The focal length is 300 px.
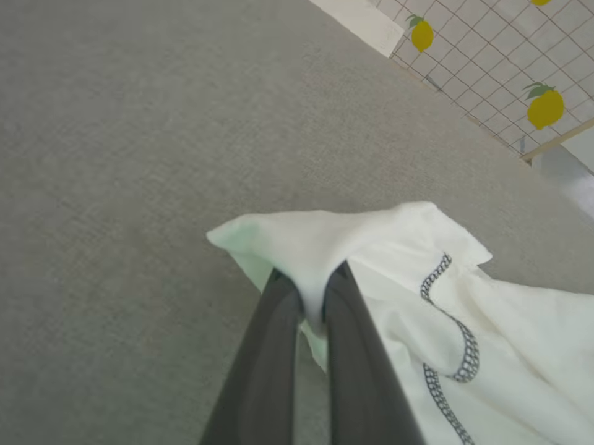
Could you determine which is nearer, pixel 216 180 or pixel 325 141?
pixel 216 180

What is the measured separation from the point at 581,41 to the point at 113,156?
79.9 cm

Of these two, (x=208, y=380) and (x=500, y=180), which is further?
(x=500, y=180)

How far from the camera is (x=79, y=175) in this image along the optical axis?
0.495 feet

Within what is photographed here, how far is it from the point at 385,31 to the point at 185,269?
0.708 metres

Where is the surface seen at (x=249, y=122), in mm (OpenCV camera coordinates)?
(-31, -65, 195)

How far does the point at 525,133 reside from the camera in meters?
0.725

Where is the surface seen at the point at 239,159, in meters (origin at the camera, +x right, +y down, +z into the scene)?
(-0.035, -0.038, 0.183)

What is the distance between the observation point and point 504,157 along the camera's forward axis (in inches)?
11.18

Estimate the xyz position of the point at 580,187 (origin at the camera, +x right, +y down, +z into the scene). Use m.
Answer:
(0.894, -0.110, 0.929)

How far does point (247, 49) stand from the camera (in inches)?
8.56

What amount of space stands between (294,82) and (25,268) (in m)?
0.192

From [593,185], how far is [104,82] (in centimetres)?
127.2

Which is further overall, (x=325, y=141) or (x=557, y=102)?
(x=557, y=102)

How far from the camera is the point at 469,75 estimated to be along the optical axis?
0.681 meters

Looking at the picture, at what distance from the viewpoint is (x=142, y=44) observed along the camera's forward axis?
0.619ft

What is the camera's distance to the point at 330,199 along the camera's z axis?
196 mm

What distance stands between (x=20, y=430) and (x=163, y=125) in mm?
153

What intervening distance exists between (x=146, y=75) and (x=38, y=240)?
0.364 ft

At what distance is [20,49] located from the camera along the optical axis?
0.163m

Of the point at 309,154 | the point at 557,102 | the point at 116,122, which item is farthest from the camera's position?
the point at 557,102

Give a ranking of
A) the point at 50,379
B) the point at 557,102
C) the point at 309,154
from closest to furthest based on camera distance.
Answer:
the point at 50,379 → the point at 309,154 → the point at 557,102

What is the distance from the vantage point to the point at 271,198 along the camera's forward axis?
18.2 cm
